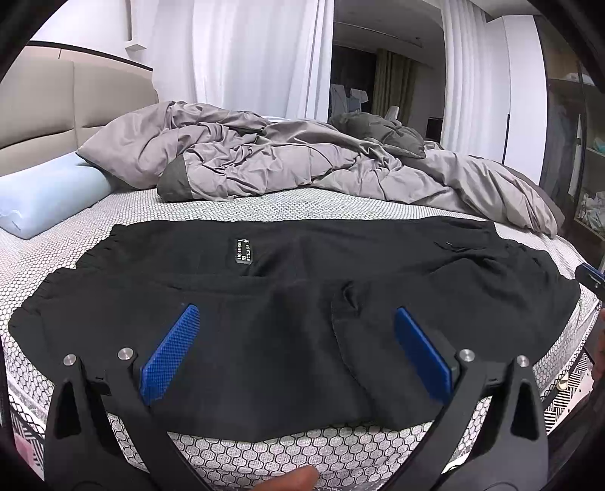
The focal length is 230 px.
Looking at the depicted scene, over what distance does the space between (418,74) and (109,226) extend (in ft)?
19.88

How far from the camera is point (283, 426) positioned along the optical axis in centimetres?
13.1

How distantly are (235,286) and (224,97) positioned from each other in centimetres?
212.0

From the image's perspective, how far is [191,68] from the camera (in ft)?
5.21

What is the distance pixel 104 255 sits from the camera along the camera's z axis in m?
0.29

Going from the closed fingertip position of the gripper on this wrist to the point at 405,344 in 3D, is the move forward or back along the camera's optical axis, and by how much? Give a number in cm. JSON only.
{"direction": "back", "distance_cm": 3.6}

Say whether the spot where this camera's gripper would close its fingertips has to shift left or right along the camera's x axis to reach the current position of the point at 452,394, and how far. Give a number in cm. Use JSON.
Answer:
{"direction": "right", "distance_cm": 5.0}

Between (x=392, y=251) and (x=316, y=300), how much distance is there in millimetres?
231

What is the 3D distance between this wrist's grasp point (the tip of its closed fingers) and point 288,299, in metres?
0.13

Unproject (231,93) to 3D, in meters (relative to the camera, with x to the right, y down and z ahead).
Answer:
(-0.576, -1.347, 1.779)

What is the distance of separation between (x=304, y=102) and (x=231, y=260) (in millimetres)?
1968

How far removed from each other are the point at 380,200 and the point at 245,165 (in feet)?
1.65

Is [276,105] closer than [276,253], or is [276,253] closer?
[276,253]

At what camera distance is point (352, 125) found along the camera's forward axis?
1.00 meters

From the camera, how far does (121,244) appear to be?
1.095ft

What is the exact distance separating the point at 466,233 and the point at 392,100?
5.20 metres

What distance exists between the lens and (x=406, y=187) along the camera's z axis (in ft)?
2.78

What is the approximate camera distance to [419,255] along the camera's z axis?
0.41m

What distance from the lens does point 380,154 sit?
91.4 cm

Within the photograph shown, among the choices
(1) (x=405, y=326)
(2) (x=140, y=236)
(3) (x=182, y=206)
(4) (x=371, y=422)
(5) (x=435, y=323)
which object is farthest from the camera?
(3) (x=182, y=206)

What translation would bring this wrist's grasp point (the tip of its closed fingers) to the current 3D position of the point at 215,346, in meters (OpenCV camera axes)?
(-0.073, 0.063, 0.063)

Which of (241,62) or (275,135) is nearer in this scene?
(275,135)

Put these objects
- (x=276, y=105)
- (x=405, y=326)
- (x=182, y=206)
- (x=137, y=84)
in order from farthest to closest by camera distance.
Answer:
(x=276, y=105) → (x=137, y=84) → (x=182, y=206) → (x=405, y=326)

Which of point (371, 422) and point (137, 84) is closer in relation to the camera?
point (371, 422)

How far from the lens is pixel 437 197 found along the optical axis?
851 millimetres

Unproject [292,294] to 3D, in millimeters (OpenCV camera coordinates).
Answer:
(-3, 60, 265)

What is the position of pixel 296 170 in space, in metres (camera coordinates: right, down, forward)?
(0.004, -0.251, 0.811)
